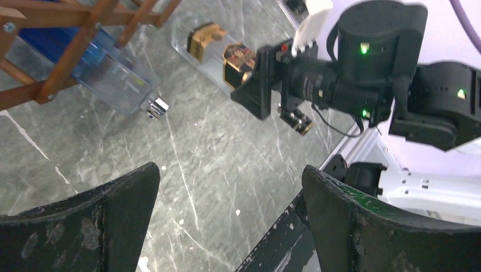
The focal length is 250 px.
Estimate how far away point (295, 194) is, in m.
0.531
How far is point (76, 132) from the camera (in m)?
0.361
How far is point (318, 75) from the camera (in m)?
0.291
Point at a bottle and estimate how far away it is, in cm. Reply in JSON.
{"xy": [216, 53], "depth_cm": 37.5}
